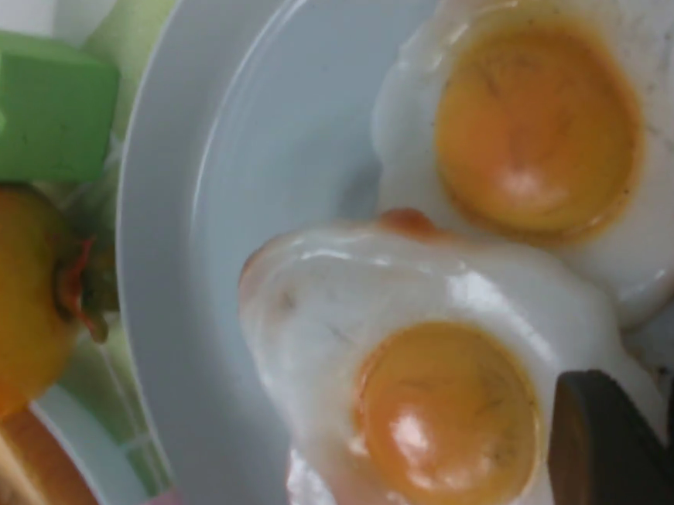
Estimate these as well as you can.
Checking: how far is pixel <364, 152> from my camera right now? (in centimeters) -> 14.9 centimeters
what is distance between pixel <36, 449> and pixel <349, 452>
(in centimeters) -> 14.2 centimeters
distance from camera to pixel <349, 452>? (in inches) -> 5.6 inches
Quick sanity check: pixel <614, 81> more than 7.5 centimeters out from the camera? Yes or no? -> Yes
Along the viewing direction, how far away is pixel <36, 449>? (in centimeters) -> 23.9 centimeters
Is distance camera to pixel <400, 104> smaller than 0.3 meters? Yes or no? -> Yes
